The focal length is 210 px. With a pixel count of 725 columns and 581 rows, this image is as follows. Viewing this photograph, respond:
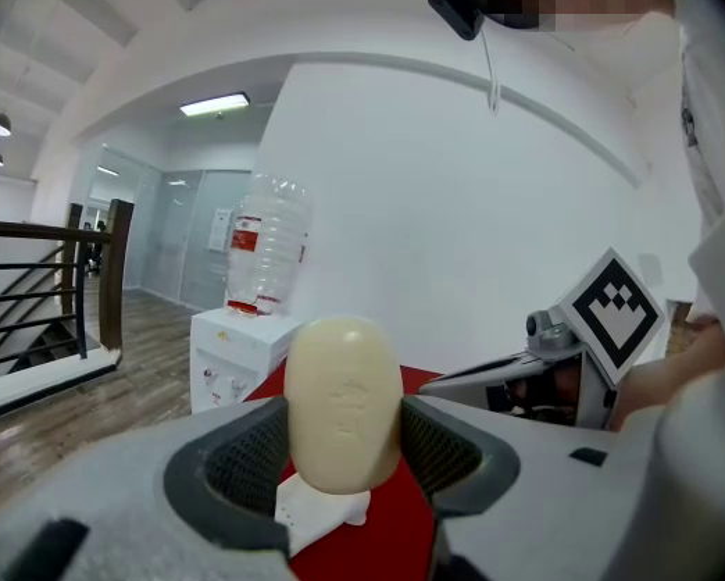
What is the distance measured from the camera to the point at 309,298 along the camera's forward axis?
0.796 meters

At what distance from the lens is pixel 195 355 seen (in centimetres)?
53.0

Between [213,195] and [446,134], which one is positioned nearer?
[446,134]

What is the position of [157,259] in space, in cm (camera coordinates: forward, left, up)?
(278.7, 369.2, 60.0)

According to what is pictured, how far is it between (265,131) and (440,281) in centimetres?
102.6

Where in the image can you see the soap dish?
(324, 512)

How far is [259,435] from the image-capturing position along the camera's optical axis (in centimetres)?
6.2

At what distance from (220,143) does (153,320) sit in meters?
2.986

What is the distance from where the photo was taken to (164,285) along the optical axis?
2.818m

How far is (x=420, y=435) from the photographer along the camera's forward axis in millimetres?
76

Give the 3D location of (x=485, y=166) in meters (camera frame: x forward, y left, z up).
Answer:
(0.752, -0.522, 0.520)

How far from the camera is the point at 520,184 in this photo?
2.450 ft

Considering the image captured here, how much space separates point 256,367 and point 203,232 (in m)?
3.398

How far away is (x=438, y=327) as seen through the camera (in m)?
0.780

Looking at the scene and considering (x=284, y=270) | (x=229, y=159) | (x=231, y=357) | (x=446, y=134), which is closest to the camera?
(x=231, y=357)

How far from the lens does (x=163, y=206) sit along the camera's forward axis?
2746mm

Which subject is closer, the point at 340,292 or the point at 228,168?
the point at 340,292

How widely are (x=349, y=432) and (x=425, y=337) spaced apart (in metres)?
0.754
